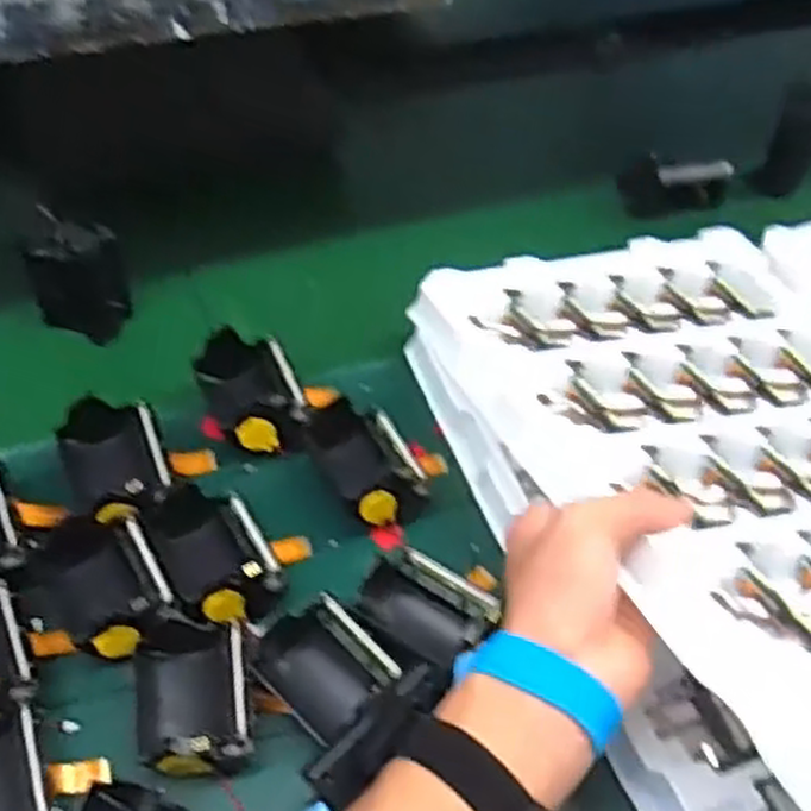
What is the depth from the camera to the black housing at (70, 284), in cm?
58.0
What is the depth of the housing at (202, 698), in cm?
44.7
